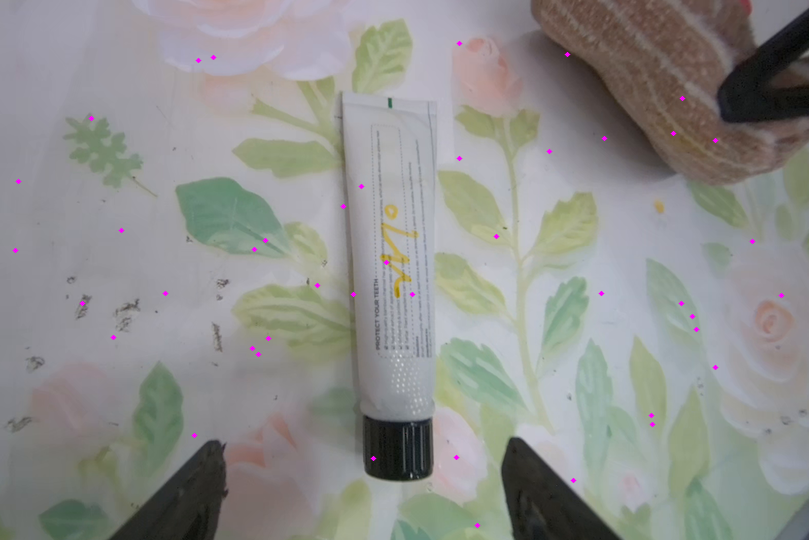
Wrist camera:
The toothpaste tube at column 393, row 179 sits 16.1 cm from the camera.
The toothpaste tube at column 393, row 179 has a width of 3.5 cm.
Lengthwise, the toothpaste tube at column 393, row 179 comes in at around 15.8 cm.
